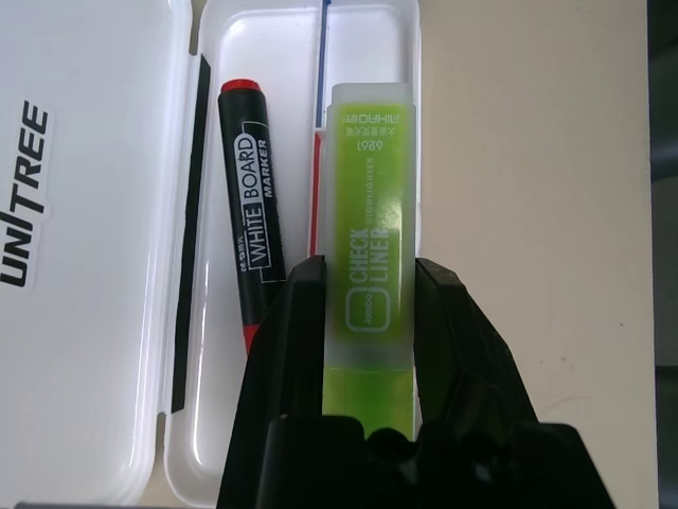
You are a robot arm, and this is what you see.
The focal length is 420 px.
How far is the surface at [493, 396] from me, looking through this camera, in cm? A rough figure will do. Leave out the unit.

7

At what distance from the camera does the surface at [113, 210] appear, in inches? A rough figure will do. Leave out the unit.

6

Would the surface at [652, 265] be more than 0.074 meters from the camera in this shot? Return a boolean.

true

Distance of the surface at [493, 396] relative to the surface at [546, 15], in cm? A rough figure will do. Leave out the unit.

16

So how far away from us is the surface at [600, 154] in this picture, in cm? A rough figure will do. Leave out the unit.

15

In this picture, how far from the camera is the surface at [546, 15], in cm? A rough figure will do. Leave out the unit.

16

